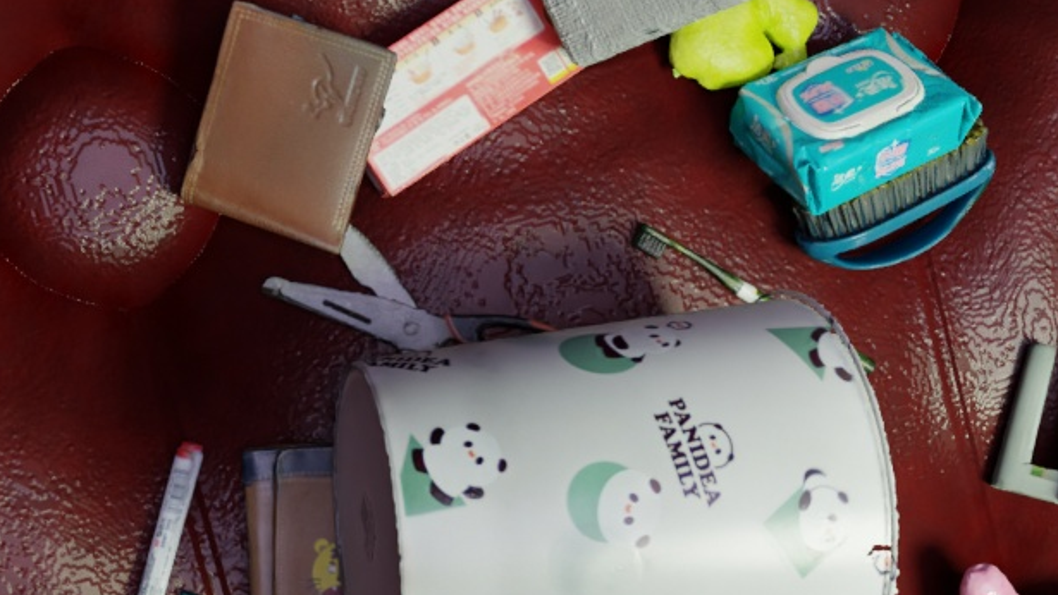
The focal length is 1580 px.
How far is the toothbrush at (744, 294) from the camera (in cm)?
100.8
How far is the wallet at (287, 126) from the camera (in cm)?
90.8
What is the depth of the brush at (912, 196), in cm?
100.8
